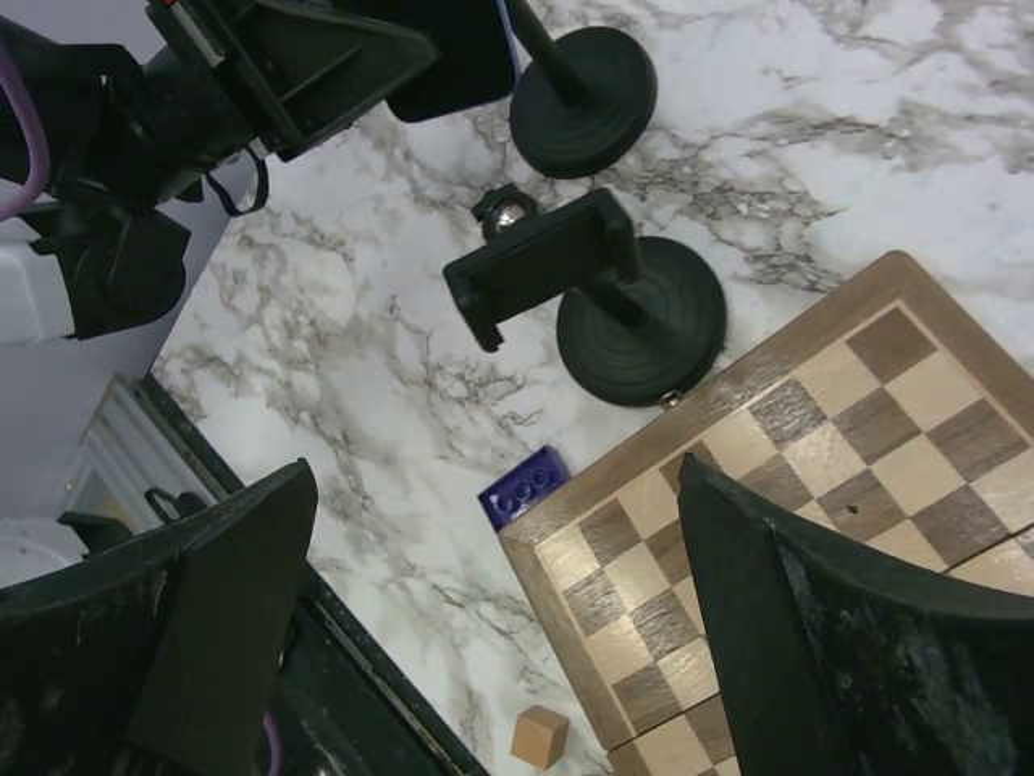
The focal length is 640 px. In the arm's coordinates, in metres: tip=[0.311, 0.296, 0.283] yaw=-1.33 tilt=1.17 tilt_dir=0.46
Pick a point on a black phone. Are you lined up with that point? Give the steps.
Black phone: at (475, 71)
Spot straight below the gripper: (717, 516)
Error right in the image ~ -0.061 m
Error up in the image ~ 0.203 m
Image right, in the arm's axes = (cos(yaw), sin(yaw)) = (cos(-1.33), sin(-1.33)) = (0.238, -0.971)
Image up, in the arm's axes = (-sin(yaw), cos(yaw)) = (0.971, 0.238)
Move = error right * image right + error up * image up = -0.061 * (0.238, -0.971) + 0.203 * (0.971, 0.238) = (0.183, 0.108) m
Goal = tip + move = (0.311, 0.296) + (0.183, 0.108) = (0.494, 0.404) m
Length of the move = sqrt(0.183**2 + 0.108**2) = 0.212 m
Lined up (within 0.02 m)? 0.212 >= 0.02, so no
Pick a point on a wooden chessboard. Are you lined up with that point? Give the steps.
Wooden chessboard: at (878, 419)
Spot straight below the gripper: (717, 516)
Error right in the image ~ 0.089 m
Error up in the image ~ 0.044 m
Image right, in the arm's axes = (cos(yaw), sin(yaw)) = (cos(-1.33), sin(-1.33)) = (0.238, -0.971)
Image up, in the arm's axes = (-sin(yaw), cos(yaw)) = (0.971, 0.238)
Move = error right * image right + error up * image up = 0.089 * (0.238, -0.971) + 0.044 * (0.971, 0.238) = (0.064, -0.076) m
Goal = tip + move = (0.311, 0.296) + (0.064, -0.076) = (0.375, 0.220) m
Length of the move = sqrt(0.064**2 + (-0.076)**2) = 0.099 m
Lined up (within 0.02 m)? 0.099 >= 0.02, so no
